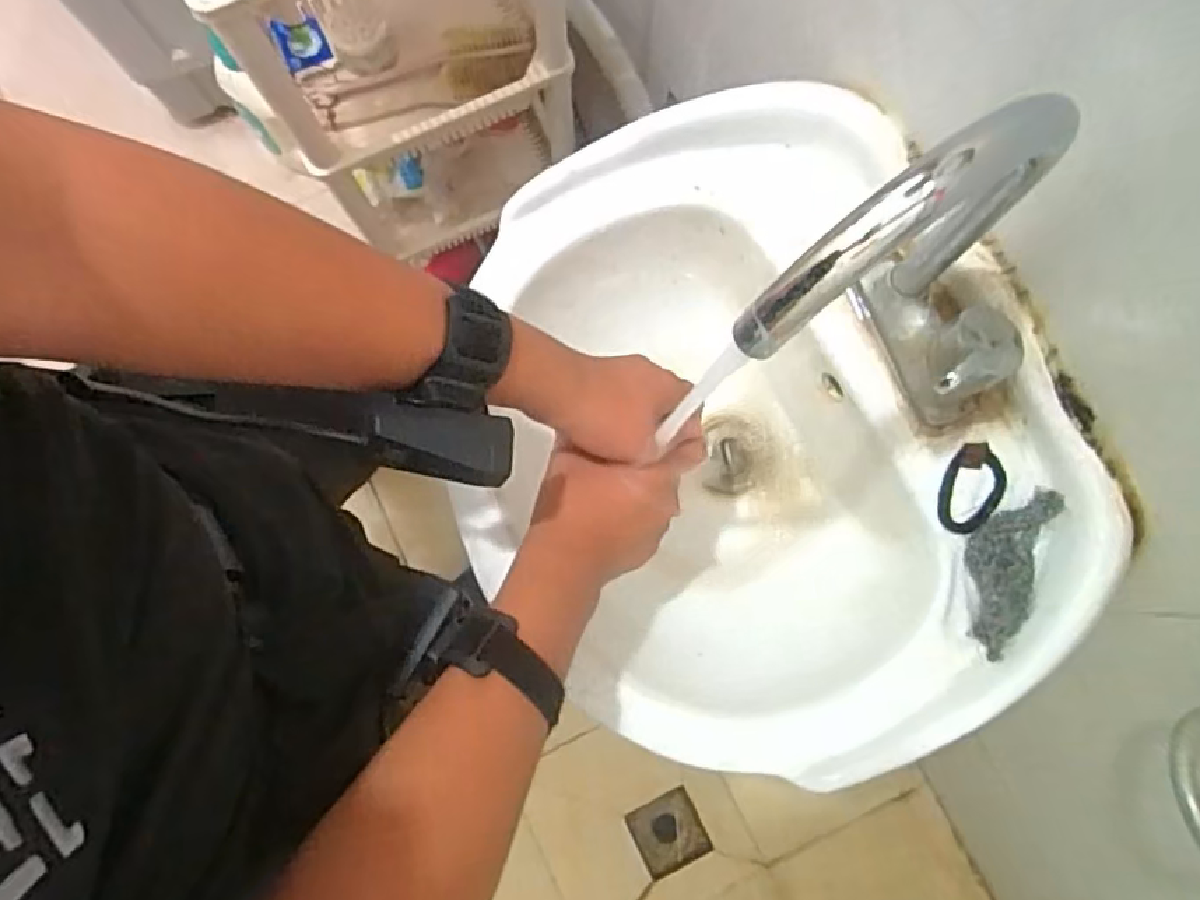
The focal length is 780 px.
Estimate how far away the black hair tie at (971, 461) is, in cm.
53.5
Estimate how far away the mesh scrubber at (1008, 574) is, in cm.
51.3
